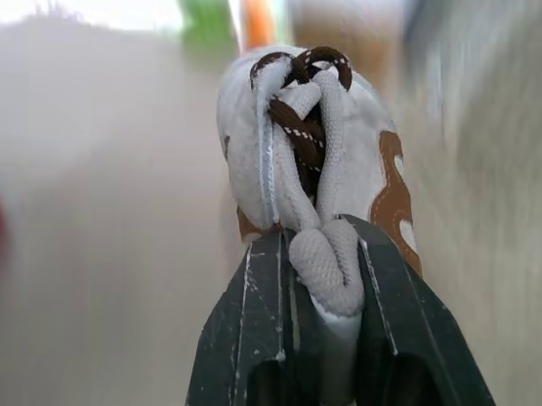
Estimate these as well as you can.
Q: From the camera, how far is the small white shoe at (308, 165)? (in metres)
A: That's 0.092 m.
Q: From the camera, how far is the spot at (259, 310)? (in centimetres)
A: Its depth is about 6.1 cm.
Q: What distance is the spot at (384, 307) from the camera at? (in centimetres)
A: The spot at (384, 307) sits about 5.9 cm away.
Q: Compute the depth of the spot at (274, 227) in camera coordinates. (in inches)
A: Close to 3.4 in.
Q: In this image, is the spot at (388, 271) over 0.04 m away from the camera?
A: yes
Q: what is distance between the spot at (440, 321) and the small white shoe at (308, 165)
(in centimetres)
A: Around 4.6 cm, point to point.
